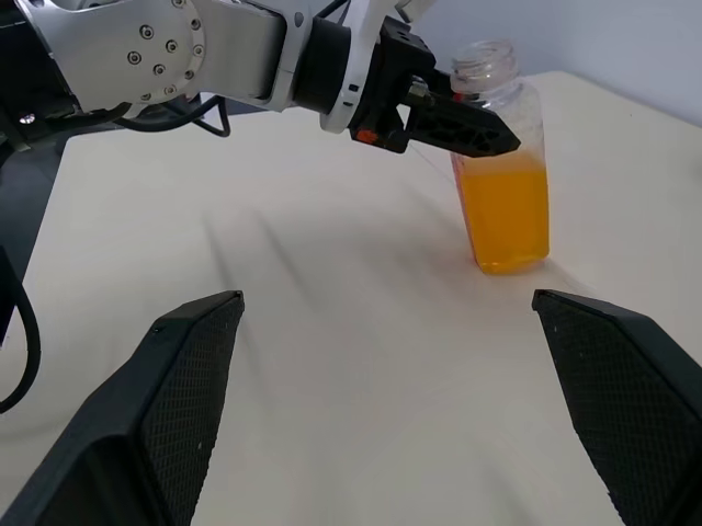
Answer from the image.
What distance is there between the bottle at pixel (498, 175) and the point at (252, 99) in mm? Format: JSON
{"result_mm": 157}

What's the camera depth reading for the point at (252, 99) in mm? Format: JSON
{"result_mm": 233}

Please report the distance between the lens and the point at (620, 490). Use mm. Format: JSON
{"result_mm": 72}

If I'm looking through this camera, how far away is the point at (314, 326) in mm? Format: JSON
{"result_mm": 299}

